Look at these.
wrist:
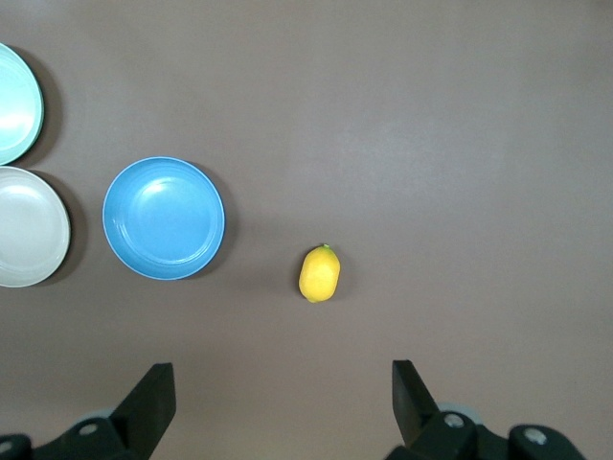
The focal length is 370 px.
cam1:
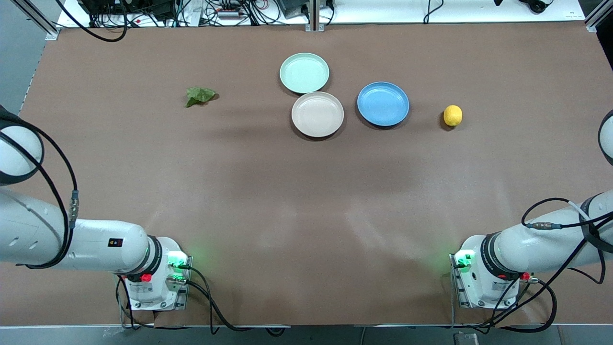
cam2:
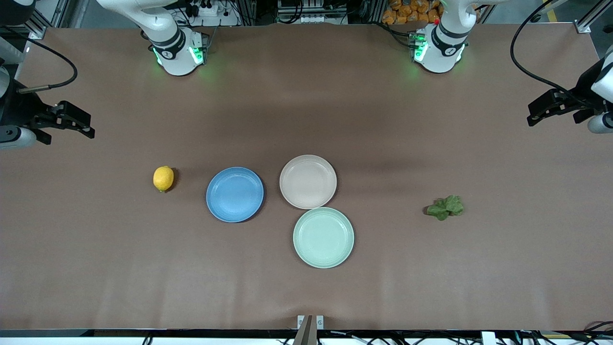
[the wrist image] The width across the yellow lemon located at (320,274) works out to 0.06 m.
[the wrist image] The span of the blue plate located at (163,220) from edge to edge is 0.20 m.
